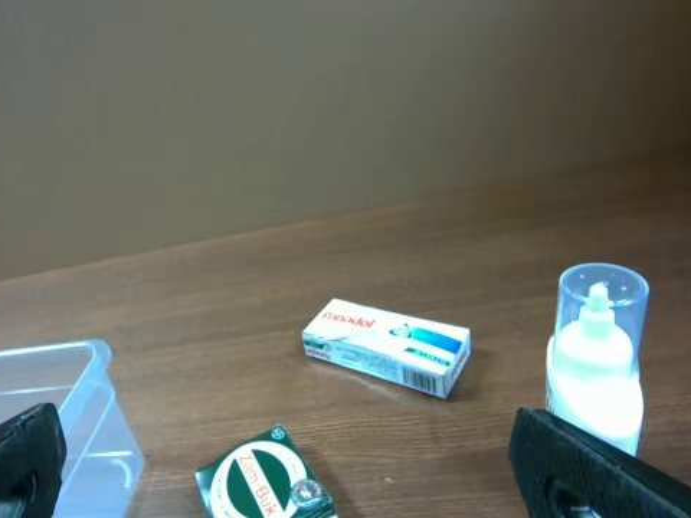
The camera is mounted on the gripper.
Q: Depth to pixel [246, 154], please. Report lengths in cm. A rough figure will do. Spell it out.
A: Fifty-eight centimetres
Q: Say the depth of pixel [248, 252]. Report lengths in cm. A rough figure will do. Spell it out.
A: Fifty-seven centimetres
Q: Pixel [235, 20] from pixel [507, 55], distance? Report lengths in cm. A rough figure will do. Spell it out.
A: Thirty-one centimetres
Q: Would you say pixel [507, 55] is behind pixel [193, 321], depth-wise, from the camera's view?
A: Yes
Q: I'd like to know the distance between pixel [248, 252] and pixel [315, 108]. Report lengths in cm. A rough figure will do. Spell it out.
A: Nineteen centimetres
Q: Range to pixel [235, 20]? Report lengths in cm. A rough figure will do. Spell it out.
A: Fifty centimetres
